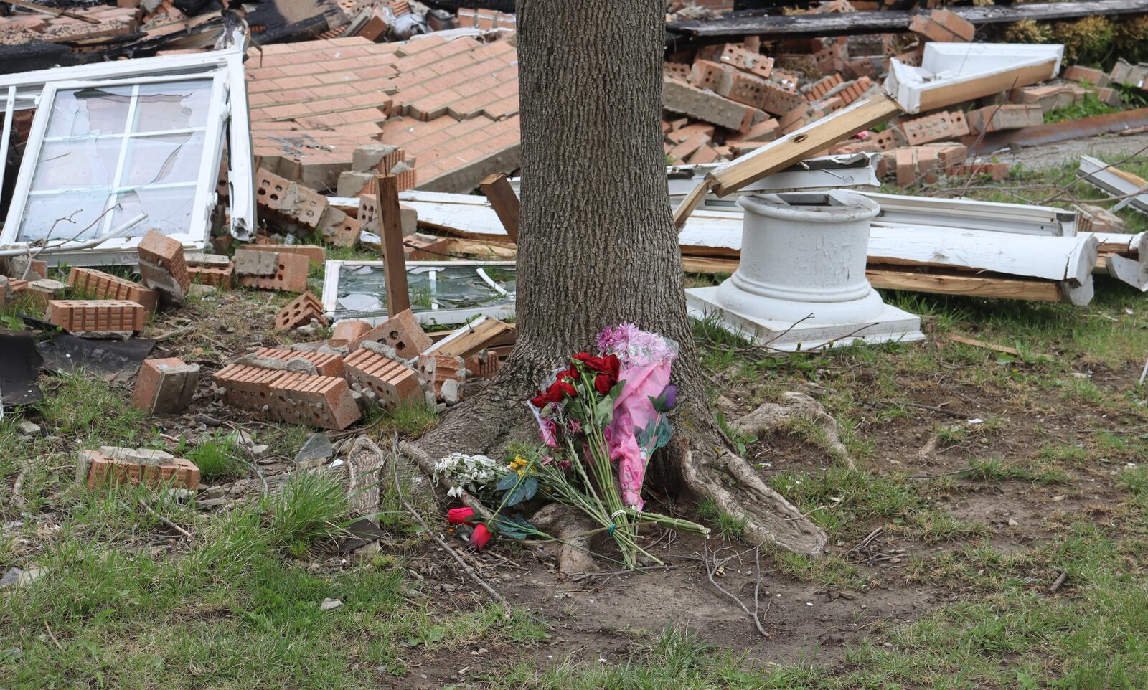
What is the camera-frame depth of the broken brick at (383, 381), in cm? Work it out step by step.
Edge pixels: (343, 361), (424, 399)
Real size parallel to the image plane ≈ 39.0 cm
Apparent size = √((424 - 343)² + (399 - 361)²) = 89 px
Focal length ≈ 1020 px
Distance from the camera = focal length · real size / apparent size = 1020 · 39.0 / 89 = 447.0 cm
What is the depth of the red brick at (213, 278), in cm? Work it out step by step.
Edge pixels: (189, 279), (234, 276)
Real size parallel to the image plane ≈ 26.6 cm
Apparent size = √((234 - 189)² + (279 - 276)²) = 45 px
Distance from the camera = focal length · real size / apparent size = 1020 · 26.6 / 45 = 602.9 cm
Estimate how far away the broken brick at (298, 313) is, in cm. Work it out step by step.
Edge pixels: (275, 320), (327, 320)
Real size parallel to the image plane ≈ 28.7 cm
Apparent size = 327 - 275 = 52 px
Distance from the camera = focal length · real size / apparent size = 1020 · 28.7 / 52 = 563.0 cm
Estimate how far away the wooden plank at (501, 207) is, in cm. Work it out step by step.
Edge pixels: (484, 178), (517, 241)
Real size parallel to the image plane ≈ 31.1 cm
Apparent size = √((517 - 484)² + (241 - 178)²) = 71 px
Distance from the camera = focal length · real size / apparent size = 1020 · 31.1 / 71 = 446.8 cm
